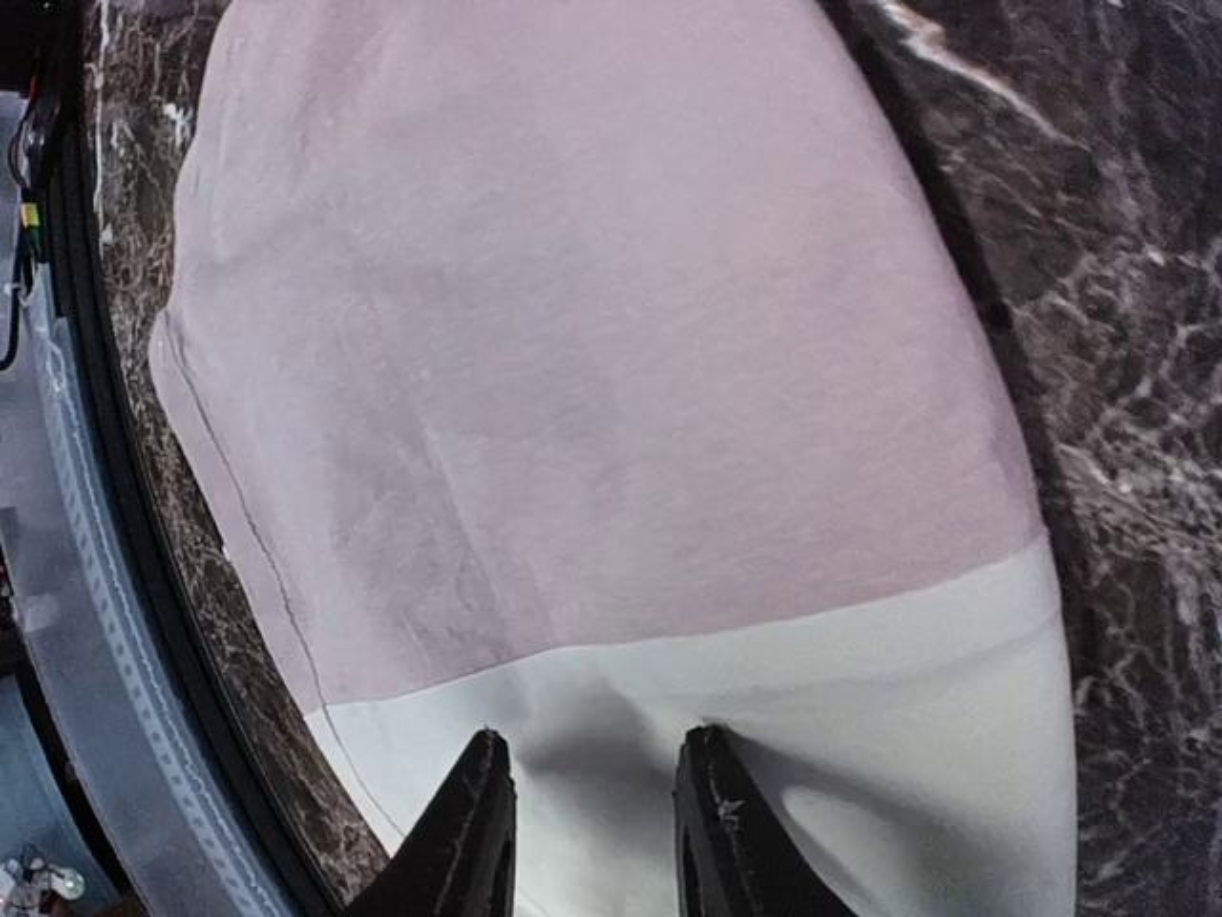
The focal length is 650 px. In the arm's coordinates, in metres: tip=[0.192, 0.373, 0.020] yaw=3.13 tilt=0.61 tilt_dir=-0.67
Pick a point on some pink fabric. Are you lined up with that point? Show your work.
Pink fabric: pixel (569, 335)
Going straight down, the gripper lands at: (615, 770)
Offset right in the picture ≈ -0.005 m
Offset up in the picture ≈ 0.069 m
Picture right, in the arm's axes = (cos(yaw), sin(yaw)) = (cos(3.13), sin(3.13)) = (-1.000, 0.012)
Picture up, in the arm's axes = (-sin(yaw), cos(yaw)) = (-0.012, -1.000)
Move = offset right × picture right + offset up × picture up = -0.005 × (-1.000, 0.012) + 0.069 × (-0.012, -1.000) = (0.004, -0.069) m
Goal = tip + move = (0.192, 0.373) + (0.004, -0.069) = (0.196, 0.304) m
Length of the move = √(0.004² + (-0.069)²) = 0.069 m
Lined up (within 0.02 m)? 0.069 ≥ 0.02, so no
